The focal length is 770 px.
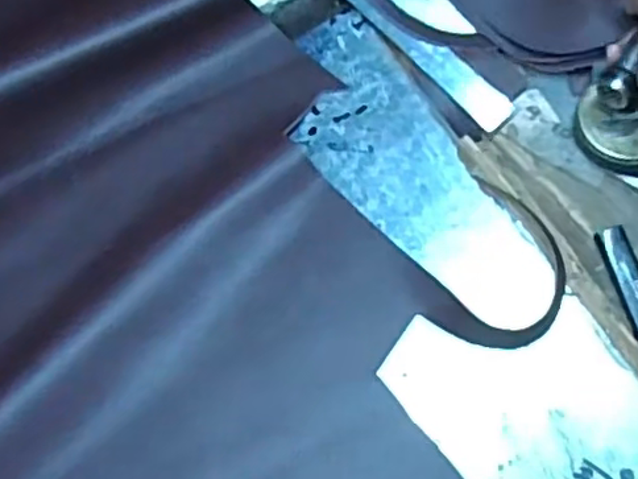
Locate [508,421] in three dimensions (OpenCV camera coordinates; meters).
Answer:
(0.124, 0.120, 0.491)

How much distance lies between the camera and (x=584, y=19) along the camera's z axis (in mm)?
571

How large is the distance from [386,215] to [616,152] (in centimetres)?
17.6

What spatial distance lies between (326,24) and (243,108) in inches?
3.78

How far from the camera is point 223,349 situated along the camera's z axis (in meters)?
0.547

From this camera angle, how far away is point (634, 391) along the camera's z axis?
482 mm

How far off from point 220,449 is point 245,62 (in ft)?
0.978

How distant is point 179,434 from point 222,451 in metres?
0.032

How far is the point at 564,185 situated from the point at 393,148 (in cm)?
13.4

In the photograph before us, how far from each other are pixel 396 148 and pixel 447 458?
23.0 cm

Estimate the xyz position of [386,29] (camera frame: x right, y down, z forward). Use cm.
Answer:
(5.4, -16.6, 60.6)

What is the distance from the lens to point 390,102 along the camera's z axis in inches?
23.26

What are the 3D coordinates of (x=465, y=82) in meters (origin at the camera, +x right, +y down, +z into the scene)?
(0.114, -0.121, 0.585)

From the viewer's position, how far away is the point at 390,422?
513mm

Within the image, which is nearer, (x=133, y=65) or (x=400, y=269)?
(x=400, y=269)

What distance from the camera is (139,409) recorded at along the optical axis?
547 millimetres

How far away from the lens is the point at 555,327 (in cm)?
50.5

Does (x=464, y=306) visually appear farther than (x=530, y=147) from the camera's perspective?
No

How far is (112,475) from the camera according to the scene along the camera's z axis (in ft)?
1.766

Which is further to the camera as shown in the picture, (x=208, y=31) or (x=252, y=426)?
(x=208, y=31)

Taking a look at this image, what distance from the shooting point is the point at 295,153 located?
0.595 meters
